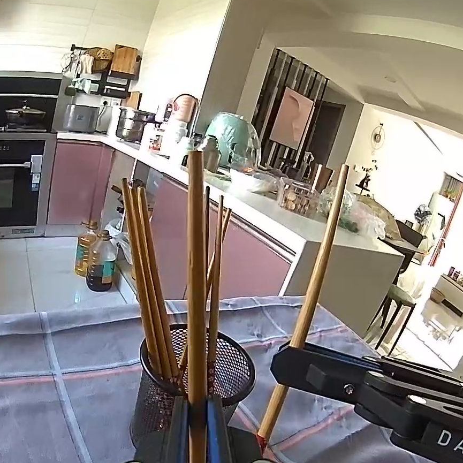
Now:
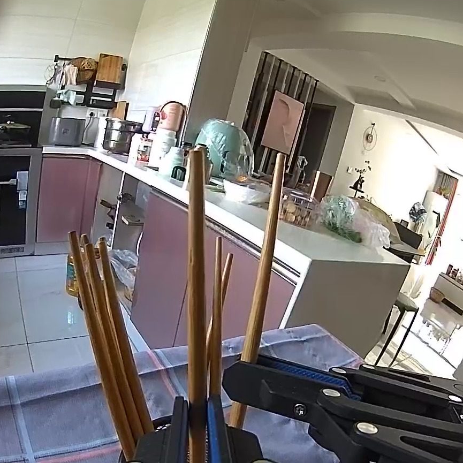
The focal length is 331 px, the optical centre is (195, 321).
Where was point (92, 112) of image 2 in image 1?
[106, 101]
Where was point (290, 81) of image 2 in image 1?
[301, 78]
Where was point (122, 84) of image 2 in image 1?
[136, 75]
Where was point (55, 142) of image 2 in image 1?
[70, 128]
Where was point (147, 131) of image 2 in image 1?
[159, 121]
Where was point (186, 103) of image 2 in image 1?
[197, 95]
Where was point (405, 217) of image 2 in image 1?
[410, 217]
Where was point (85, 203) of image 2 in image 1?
[96, 187]
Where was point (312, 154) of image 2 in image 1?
[320, 151]
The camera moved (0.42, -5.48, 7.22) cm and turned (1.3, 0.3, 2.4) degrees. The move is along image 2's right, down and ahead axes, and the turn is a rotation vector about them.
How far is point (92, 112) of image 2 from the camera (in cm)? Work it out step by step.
In image 1: (106, 101)
Lens distortion: too large to triangulate
Depth by eye: about 218.6 cm
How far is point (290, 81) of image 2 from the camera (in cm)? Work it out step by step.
In image 1: (301, 78)
Lens distortion: too large to triangulate
Depth by eye: about 293.6 cm
